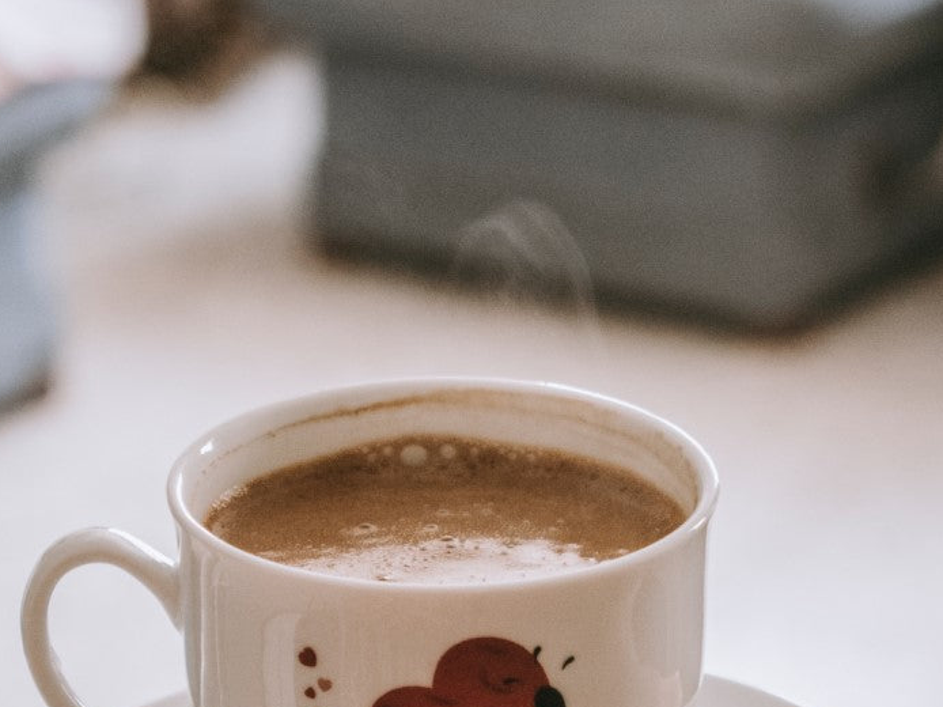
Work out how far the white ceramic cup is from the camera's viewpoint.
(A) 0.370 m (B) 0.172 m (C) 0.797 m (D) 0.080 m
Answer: A
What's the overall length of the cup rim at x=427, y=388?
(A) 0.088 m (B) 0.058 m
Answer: A
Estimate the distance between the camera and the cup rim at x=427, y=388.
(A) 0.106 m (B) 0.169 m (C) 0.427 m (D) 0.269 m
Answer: C
